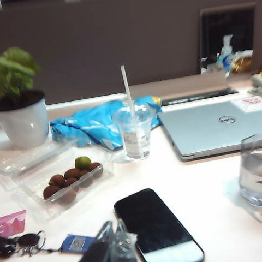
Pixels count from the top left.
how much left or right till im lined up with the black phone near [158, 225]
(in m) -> Close to 0.039 metres right.
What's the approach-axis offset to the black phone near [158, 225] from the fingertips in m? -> 0.211 metres along the approach axis.
